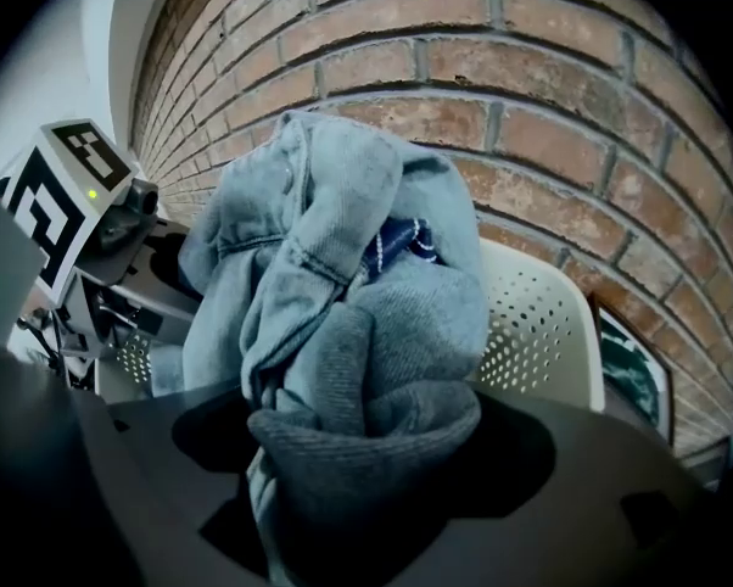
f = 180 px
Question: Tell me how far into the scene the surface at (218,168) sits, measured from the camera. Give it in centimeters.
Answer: 32.4

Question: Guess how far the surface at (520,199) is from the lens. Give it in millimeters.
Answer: 140

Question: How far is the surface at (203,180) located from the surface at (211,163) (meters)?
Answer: 0.124

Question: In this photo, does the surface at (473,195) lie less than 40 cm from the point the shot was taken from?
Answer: yes

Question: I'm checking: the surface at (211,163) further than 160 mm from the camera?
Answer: yes

